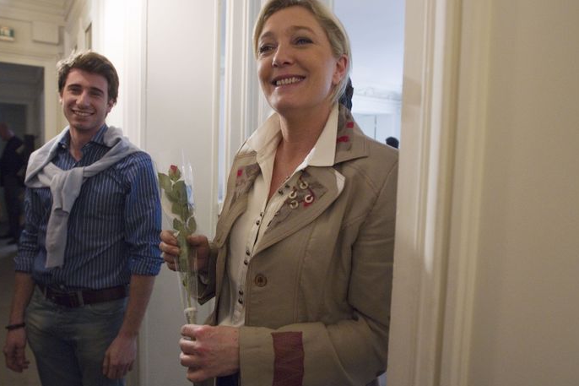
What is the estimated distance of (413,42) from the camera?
1.97ft

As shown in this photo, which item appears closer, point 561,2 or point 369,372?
point 561,2

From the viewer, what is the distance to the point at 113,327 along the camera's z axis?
59.5 inches

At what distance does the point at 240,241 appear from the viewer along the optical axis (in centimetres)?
100

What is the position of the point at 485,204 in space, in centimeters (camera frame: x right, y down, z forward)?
(27, 2, 52)

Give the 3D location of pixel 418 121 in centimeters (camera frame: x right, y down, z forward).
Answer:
(20, -11, 60)

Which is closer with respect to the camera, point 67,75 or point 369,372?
point 369,372

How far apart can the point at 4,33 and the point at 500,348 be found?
4.74m

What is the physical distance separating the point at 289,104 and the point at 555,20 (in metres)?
0.59

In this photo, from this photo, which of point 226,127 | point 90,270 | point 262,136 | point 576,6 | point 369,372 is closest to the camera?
point 576,6

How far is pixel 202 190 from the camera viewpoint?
6.36 feet

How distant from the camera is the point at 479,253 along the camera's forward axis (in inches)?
20.9

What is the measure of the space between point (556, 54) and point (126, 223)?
1.44 m

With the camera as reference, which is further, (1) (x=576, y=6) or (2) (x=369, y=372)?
(2) (x=369, y=372)

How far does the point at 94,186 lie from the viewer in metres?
1.47

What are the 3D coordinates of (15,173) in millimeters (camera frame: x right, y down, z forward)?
(-3871, -275, 5411)

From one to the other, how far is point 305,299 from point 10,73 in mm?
7339

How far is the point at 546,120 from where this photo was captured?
0.46 metres

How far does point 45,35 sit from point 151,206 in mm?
3513

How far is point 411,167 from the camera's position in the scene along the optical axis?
616 millimetres

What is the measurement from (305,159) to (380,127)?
32.9ft

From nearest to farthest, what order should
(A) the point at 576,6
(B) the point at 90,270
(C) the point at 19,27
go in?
1. (A) the point at 576,6
2. (B) the point at 90,270
3. (C) the point at 19,27

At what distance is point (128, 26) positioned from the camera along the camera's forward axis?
79.9 inches
